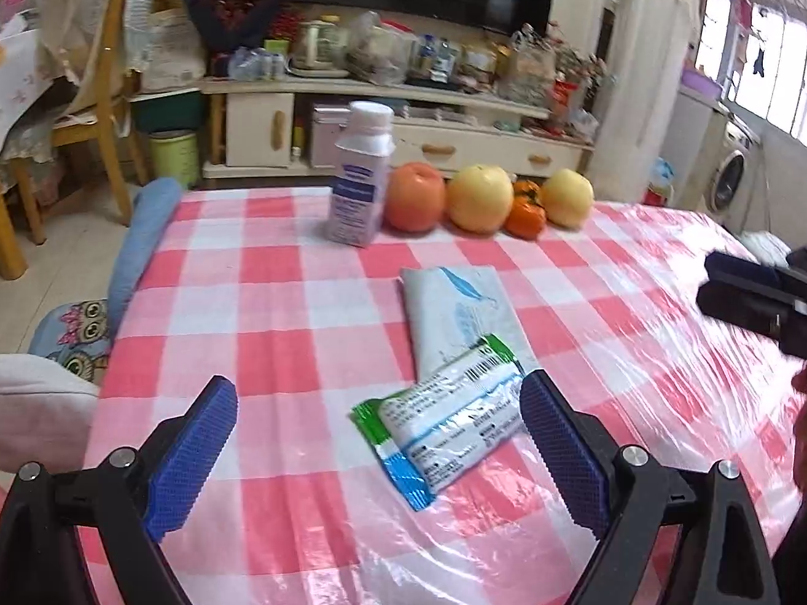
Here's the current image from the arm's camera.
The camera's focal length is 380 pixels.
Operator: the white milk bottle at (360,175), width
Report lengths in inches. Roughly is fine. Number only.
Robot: 2
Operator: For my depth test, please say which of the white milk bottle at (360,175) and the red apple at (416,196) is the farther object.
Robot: red apple
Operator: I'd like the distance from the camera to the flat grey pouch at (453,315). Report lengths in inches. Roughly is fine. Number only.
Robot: 11
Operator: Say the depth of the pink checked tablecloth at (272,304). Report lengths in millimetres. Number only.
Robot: 290
